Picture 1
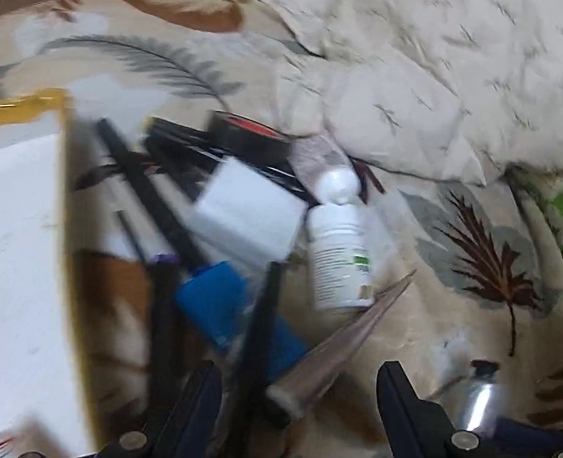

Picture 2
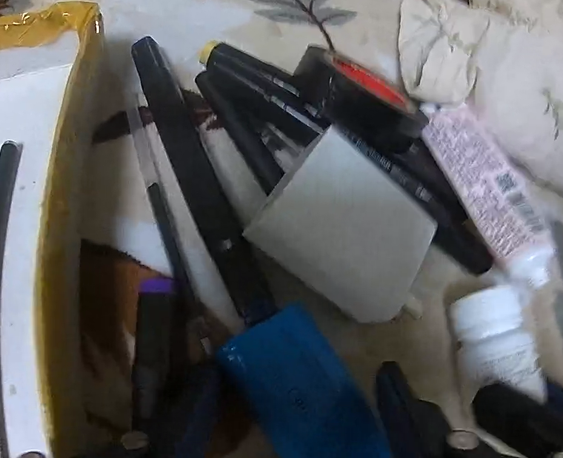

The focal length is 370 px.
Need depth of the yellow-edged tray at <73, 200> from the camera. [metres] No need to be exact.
0.12
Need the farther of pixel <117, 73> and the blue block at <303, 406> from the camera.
pixel <117, 73>
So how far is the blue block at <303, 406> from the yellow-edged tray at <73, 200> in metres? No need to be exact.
0.10
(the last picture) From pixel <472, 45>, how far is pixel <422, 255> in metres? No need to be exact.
0.12
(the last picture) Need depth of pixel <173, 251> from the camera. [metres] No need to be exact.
0.13
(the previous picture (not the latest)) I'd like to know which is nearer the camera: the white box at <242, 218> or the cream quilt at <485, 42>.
white box
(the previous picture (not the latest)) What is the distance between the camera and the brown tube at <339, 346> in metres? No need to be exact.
0.17
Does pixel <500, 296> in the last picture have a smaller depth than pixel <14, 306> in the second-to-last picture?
Yes.
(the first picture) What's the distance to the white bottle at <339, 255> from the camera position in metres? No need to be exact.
0.19
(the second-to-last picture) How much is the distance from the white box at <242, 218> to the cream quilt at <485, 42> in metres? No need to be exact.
0.27
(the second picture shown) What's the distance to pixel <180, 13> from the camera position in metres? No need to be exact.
0.18
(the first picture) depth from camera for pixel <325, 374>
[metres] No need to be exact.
0.16
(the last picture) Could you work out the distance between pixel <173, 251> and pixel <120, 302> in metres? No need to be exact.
0.03
